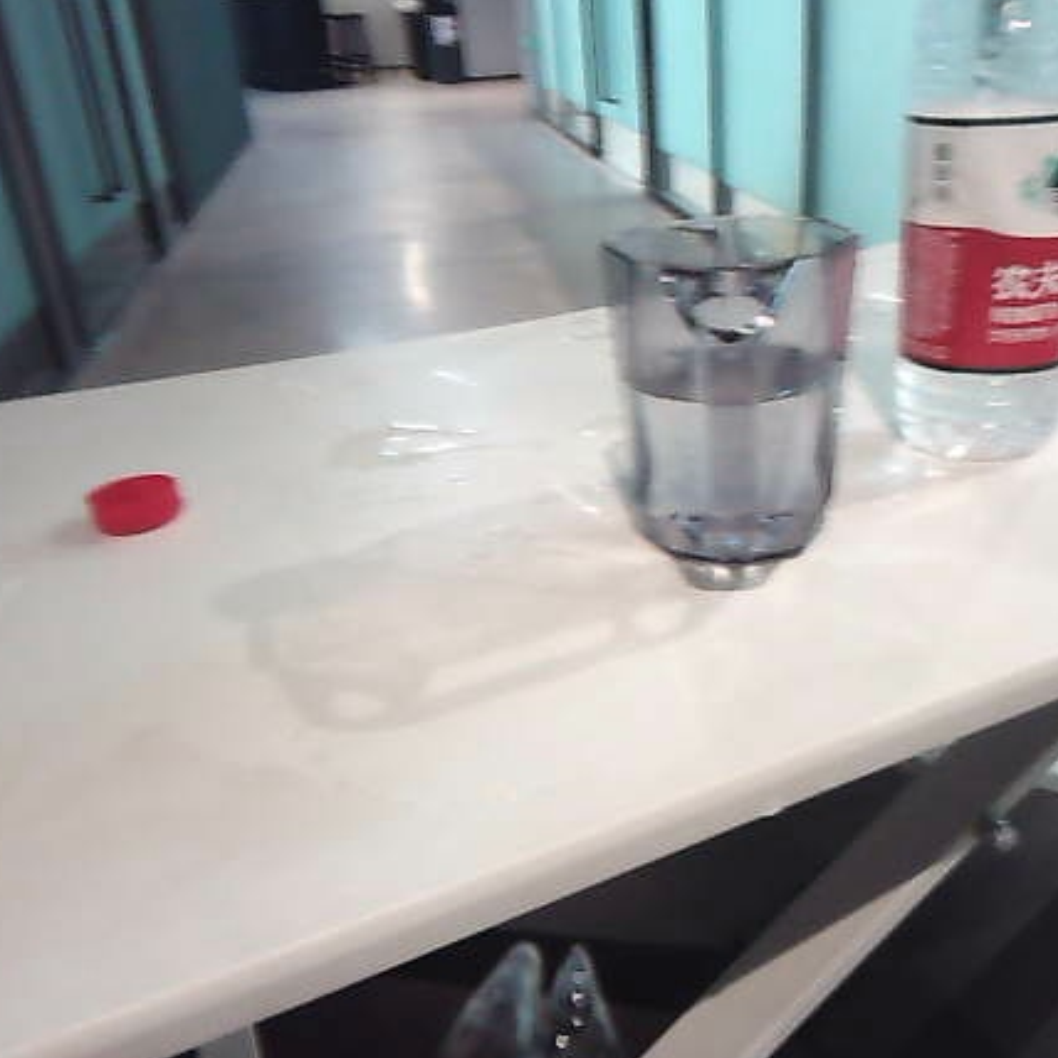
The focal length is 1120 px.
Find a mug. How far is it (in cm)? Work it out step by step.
Position in the image: (725, 396)
Edges: (624, 391), (839, 391)
Span in pixels = 839 - 624 = 215 px
Physical span ≈ 6.9 cm
Depth = focal length * physical span / span in pixels = 1120 * 6.9 / 215 = 35.9 cm
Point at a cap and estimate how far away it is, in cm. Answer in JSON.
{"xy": [132, 500], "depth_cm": 42.9}
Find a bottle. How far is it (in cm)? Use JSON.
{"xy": [992, 275], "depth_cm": 40.9}
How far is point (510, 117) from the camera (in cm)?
695.8
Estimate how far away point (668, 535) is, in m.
0.383
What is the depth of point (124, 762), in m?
0.298
